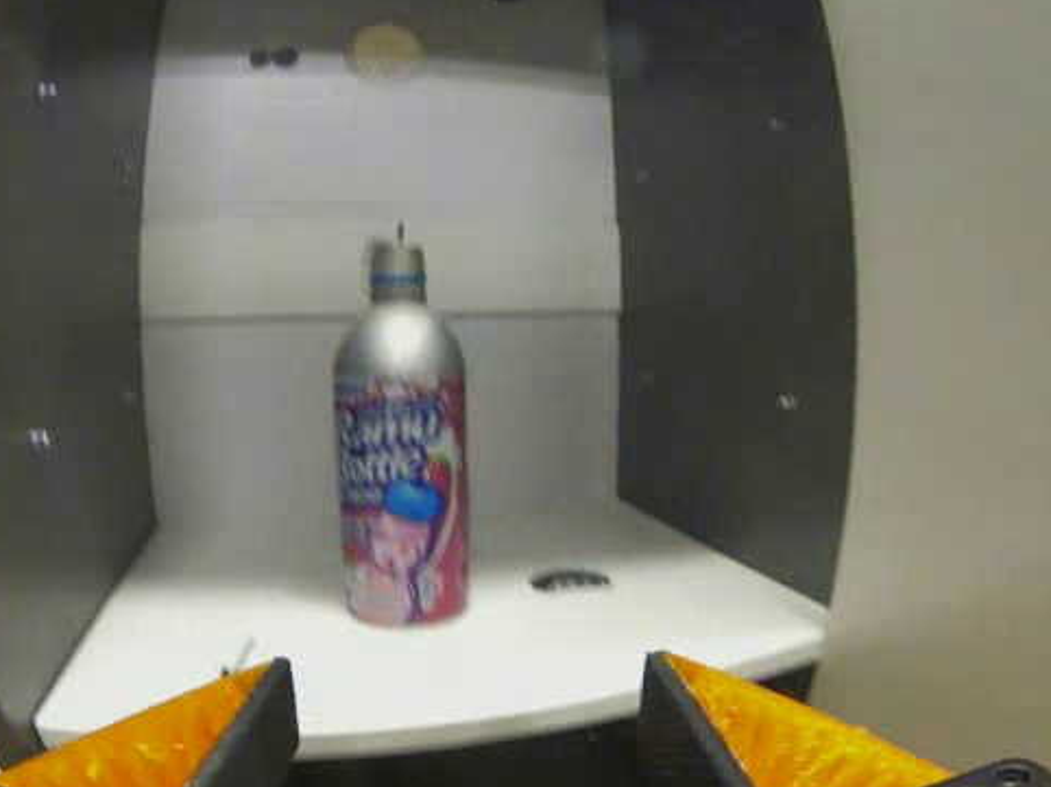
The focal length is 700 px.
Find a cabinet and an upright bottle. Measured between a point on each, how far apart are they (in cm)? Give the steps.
Cabinet: pixel (18, 293), depth ~ 22.9 cm
Upright bottle: pixel (402, 439), depth ~ 28.9 cm
Offset across the image ~ 16.4 cm
Depth offset = 28.9 - 22.9 = 6.0 cm
Straight-line distance = sqrt(offset across the image**2 + depth offset**2) = sqrt(16.4**2 + 6.0**2) = 17.5 cm
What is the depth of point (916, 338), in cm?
24.3
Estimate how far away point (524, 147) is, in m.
0.490
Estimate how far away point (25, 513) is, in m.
0.224
